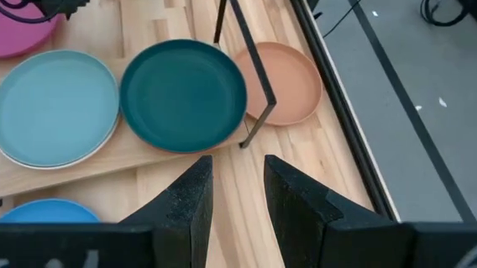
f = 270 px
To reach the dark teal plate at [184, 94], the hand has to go left.
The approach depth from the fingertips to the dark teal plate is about 31.8 cm.
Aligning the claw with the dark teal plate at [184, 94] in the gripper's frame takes 6.0 cm to the left and 6.0 cm down.
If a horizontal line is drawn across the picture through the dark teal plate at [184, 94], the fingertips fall below it.
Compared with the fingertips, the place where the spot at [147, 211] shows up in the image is lower.
